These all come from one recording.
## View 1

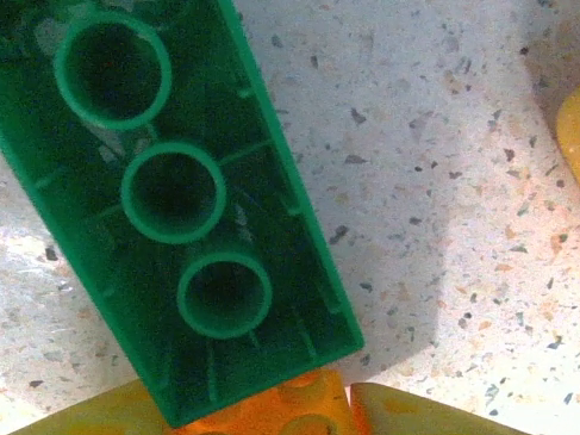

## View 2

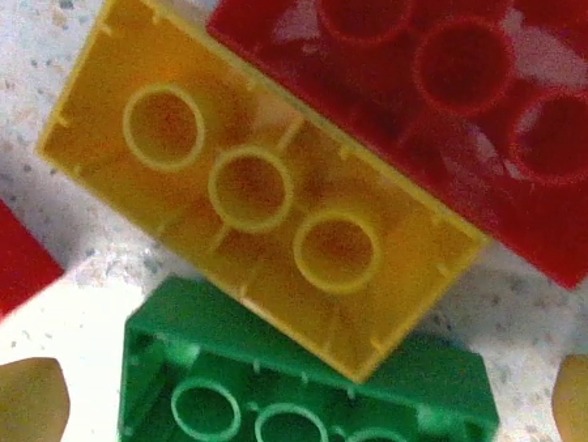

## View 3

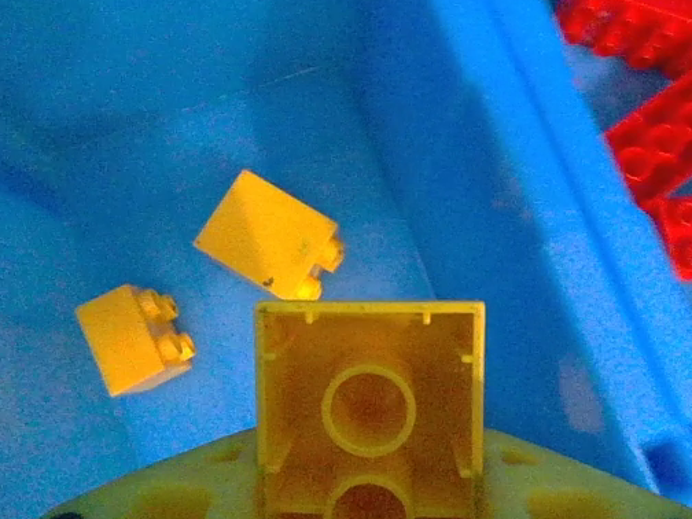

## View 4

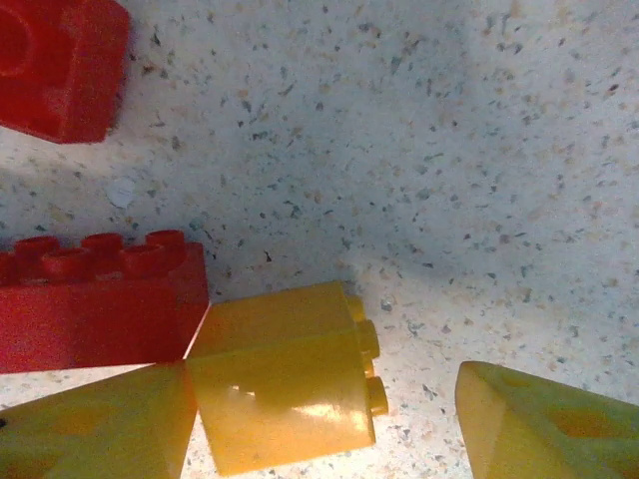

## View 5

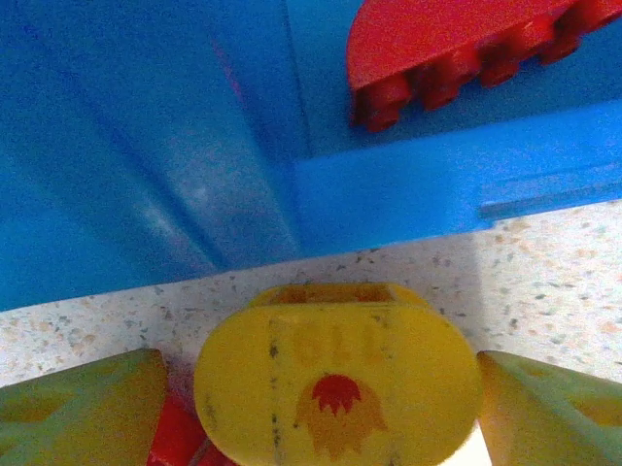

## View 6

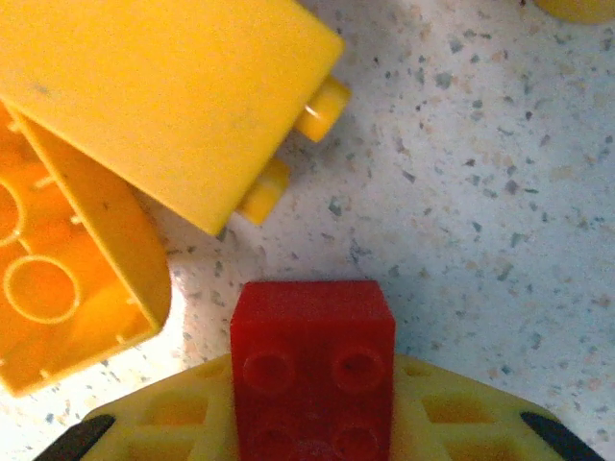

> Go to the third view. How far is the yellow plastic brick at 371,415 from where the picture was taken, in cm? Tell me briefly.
Close to 7.8 cm.
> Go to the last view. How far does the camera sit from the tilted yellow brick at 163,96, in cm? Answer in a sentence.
The camera is 4.8 cm from the tilted yellow brick at 163,96.
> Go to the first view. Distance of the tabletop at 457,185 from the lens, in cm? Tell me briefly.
Around 8.9 cm.
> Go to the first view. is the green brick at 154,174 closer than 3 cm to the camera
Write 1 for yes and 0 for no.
0
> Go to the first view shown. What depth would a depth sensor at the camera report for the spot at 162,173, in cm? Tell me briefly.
Depth: 7.1 cm.
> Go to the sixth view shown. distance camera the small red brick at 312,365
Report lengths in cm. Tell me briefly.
Around 7.1 cm.
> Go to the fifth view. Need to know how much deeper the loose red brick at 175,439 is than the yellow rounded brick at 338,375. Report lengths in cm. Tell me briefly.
Looks like 2.2 cm.
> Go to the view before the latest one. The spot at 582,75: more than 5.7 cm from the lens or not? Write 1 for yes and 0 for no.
1
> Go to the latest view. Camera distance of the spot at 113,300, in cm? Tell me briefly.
6.8 cm.
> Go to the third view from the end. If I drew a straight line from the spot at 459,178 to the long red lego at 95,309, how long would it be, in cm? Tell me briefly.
Somewhere around 9.6 cm.
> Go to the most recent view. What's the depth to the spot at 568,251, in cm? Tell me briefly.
9.0 cm or so.
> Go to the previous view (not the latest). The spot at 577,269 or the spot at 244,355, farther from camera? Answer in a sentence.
The spot at 577,269 is the farther one.
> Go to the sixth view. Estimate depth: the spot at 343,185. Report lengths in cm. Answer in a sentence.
The spot at 343,185 sits about 8.4 cm away.
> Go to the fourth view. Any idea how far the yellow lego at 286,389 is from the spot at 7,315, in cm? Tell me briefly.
About 5.9 cm.
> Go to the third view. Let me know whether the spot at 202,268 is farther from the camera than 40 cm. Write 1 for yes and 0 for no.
0
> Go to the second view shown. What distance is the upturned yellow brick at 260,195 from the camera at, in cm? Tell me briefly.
Somewhere near 8.3 cm.
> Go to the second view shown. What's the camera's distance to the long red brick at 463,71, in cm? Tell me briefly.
Somewhere near 7.0 cm.
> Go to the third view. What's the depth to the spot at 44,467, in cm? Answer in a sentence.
The spot at 44,467 sits about 14.6 cm away.
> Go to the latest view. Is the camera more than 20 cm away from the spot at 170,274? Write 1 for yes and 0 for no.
0
